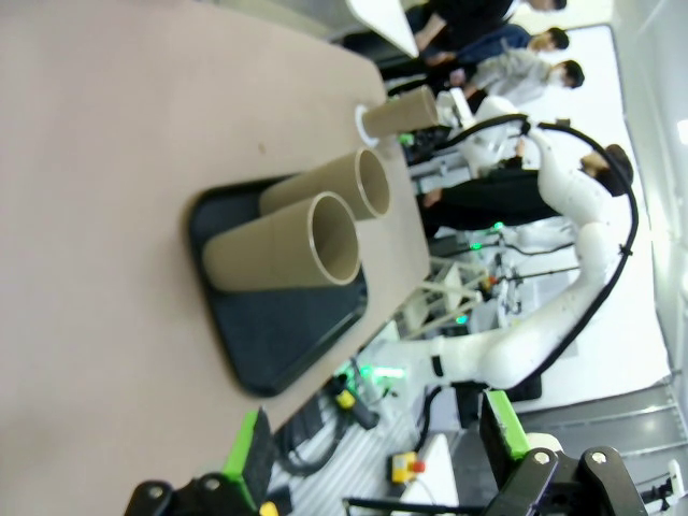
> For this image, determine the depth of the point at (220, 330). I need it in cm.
Around 41.1 cm.
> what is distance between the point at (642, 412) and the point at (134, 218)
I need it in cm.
Around 475.9 cm.
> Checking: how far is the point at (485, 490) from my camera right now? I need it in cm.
Around 309.0 cm.
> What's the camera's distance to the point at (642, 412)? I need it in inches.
Around 124.3 in.
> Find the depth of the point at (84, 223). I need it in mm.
Around 299 mm.
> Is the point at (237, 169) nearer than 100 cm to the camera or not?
Yes.
